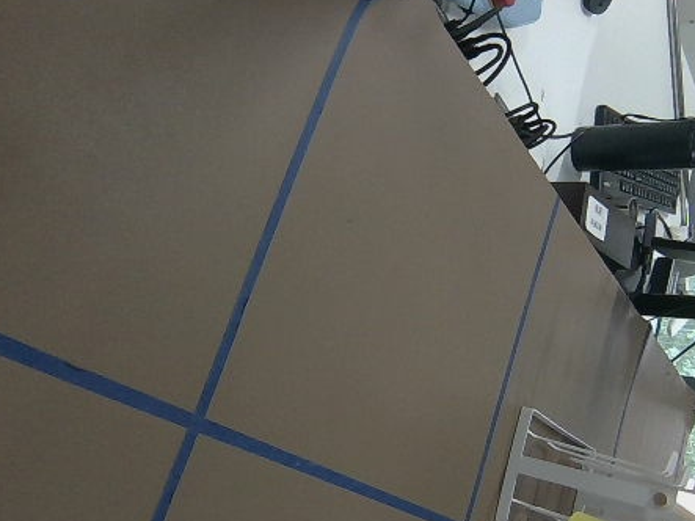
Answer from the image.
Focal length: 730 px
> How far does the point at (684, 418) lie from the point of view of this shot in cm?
137.3 cm
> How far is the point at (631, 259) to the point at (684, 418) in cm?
39.9 cm
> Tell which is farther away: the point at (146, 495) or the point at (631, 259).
the point at (631, 259)
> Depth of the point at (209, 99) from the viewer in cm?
46.1 cm
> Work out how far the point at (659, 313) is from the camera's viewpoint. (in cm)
127.2 cm
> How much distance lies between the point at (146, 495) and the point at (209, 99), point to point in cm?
24.5 cm
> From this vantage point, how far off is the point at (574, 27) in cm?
111.6 cm
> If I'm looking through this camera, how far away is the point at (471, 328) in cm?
72.7 cm
